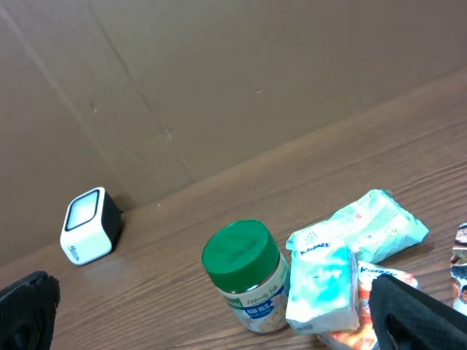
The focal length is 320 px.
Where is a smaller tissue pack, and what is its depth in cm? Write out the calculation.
Location: (323, 301)
Edges: (290, 289), (356, 287)
Size in pixels = sqrt((356 - 290)^2 + (289 - 287)^2) = 66 px
Actual size ≈ 4.9 cm
Depth = focal length * actual size / size in pixels = 320 * 4.9 / 66 = 23.8 cm
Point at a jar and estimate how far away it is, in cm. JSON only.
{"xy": [243, 261], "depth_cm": 25.5}
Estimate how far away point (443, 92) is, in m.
0.500
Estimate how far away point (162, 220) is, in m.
0.588
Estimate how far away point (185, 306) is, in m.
0.366
